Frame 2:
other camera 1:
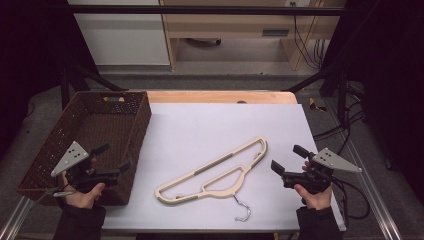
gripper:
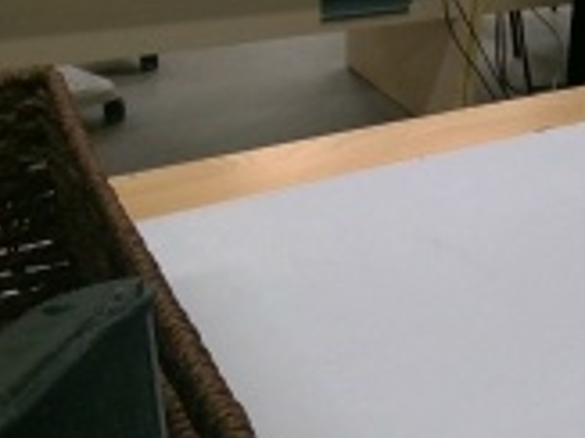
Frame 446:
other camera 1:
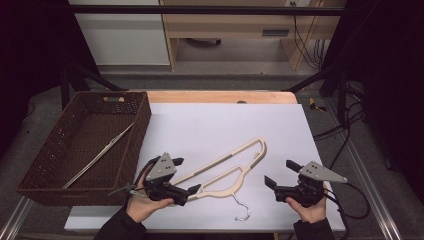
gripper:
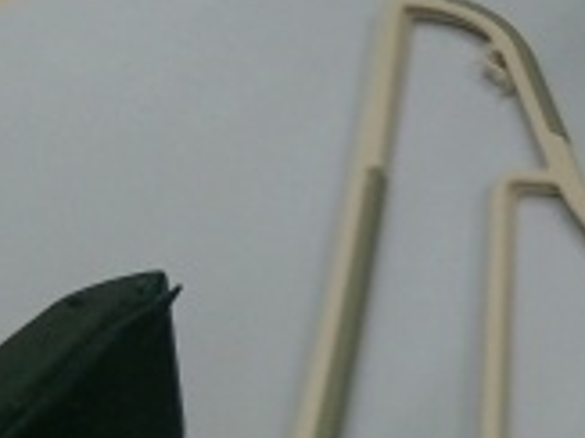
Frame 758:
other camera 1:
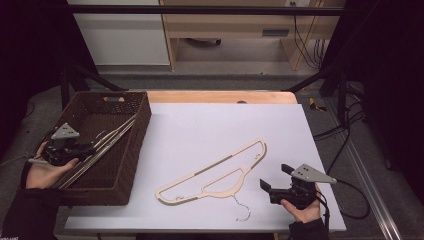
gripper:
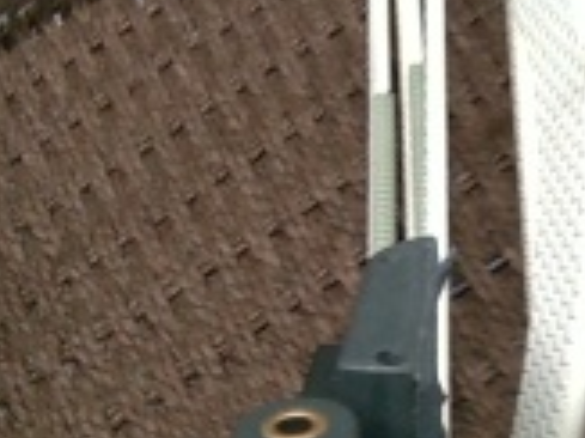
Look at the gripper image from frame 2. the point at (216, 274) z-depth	0.4 m.
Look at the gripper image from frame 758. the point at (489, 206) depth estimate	0.2 m.
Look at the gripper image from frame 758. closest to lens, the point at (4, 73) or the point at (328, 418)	The point at (328, 418).
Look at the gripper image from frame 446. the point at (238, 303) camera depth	0.3 m.
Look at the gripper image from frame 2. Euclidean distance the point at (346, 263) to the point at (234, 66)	1.9 m.
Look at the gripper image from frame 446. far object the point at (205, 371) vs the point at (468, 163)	The point at (468, 163).
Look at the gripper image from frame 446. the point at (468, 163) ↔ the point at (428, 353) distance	0.1 m.
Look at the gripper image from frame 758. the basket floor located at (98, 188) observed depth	0.3 m.
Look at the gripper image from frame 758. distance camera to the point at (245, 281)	0.2 m.
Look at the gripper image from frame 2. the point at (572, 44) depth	1.6 m.
